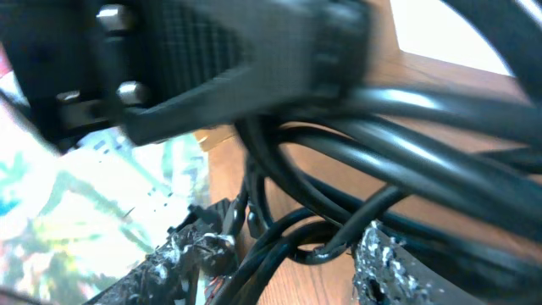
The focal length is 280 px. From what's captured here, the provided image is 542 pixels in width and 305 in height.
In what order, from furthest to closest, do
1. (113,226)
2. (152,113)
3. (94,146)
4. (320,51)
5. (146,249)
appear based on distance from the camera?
(146,249)
(113,226)
(94,146)
(152,113)
(320,51)

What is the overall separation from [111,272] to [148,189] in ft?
3.500

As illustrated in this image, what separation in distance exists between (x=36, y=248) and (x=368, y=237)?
1445mm

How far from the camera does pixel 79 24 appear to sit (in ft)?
0.274

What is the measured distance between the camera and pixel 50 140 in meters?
0.094

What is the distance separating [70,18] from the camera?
0.082 m

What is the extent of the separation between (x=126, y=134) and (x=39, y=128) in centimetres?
3.0

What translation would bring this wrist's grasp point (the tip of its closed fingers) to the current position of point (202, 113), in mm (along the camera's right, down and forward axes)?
(-16, -44, -26)

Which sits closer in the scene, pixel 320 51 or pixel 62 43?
pixel 320 51

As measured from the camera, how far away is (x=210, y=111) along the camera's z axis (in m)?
0.067

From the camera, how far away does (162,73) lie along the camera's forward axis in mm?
78

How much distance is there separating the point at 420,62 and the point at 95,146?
916 mm

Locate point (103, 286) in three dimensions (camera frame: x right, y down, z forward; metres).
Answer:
(-0.763, 0.629, 1.260)

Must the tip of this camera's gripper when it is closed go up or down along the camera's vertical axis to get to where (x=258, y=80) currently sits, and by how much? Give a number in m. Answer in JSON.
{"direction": "up", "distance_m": 0.048}

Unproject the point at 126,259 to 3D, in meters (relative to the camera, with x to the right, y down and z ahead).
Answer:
(-0.632, 0.484, 1.214)

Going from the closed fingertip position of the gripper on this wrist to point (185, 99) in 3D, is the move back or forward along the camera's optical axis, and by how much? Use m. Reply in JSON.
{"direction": "back", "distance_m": 0.025}

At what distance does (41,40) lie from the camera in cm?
8.1

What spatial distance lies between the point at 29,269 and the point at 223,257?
1.136m

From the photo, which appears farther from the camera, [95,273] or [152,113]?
[95,273]

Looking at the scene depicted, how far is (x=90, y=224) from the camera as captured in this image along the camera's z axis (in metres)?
1.091

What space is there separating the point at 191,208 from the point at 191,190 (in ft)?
2.261

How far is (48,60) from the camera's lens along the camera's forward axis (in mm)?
84

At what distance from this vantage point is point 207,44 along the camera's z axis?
6.4 cm

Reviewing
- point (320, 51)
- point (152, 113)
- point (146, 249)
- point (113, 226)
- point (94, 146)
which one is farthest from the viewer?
point (146, 249)

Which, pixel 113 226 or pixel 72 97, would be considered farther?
pixel 113 226

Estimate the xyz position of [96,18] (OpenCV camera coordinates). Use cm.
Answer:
(-4.7, -3.6, 7.4)

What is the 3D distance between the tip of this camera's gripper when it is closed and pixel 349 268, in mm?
406
